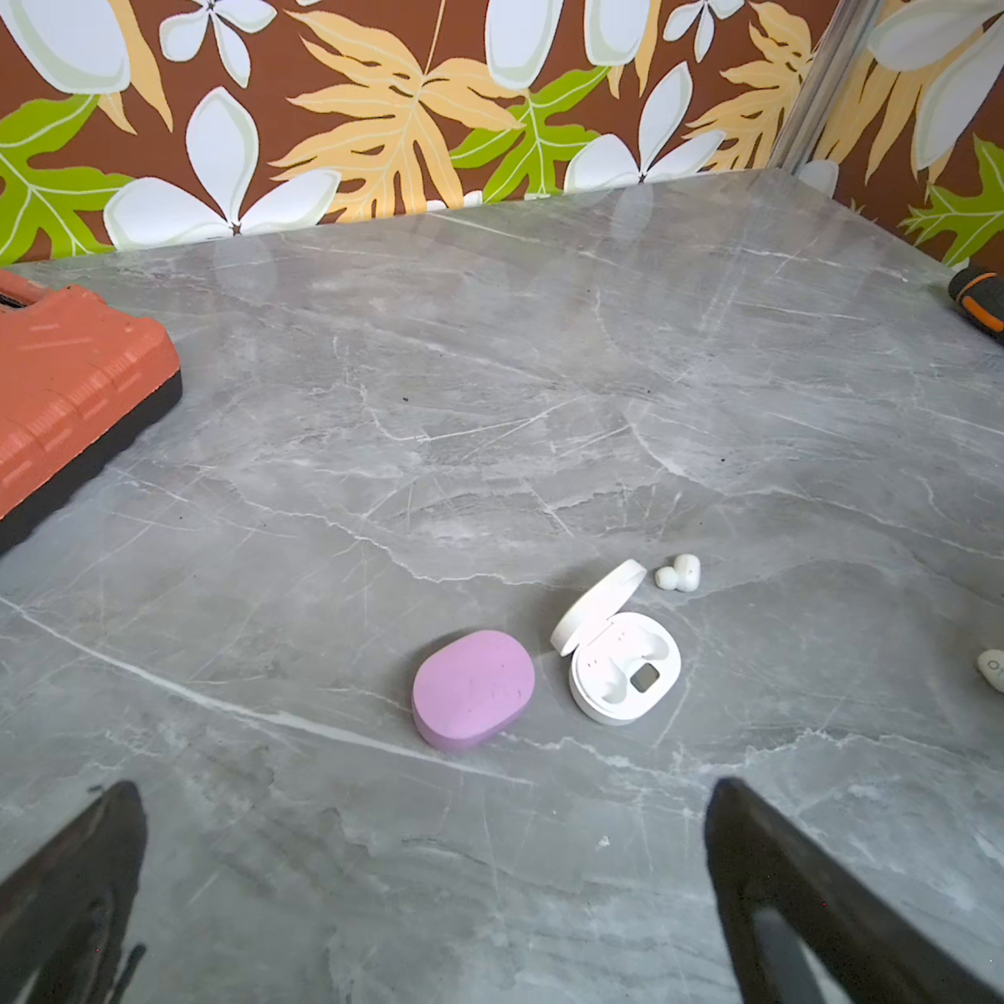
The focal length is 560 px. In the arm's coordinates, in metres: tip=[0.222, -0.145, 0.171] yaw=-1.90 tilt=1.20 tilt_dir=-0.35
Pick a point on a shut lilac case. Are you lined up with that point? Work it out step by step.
Shut lilac case: pixel (473, 688)
Where the gripper would land if lowered straight down: (388, 945)
Offset right in the picture ~ 0.035 m
Offset up in the picture ~ 0.084 m
Picture right, in the arm's axes = (cos(yaw), sin(yaw)) = (cos(-1.90), sin(-1.90)) = (-0.323, -0.946)
Picture up, in the arm's axes = (-sin(yaw), cos(yaw)) = (0.946, -0.323)
Move = offset right * picture right + offset up * picture up = 0.035 * (-0.323, -0.946) + 0.084 * (0.946, -0.323) = (0.068, -0.060) m
Goal = tip + move = (0.222, -0.145) + (0.068, -0.060) = (0.290, -0.205) m
Distance to move = sqrt(0.068**2 + (-0.060)**2) = 0.091 m
Lined up (within 0.02 m)? 0.091 >= 0.02, so no
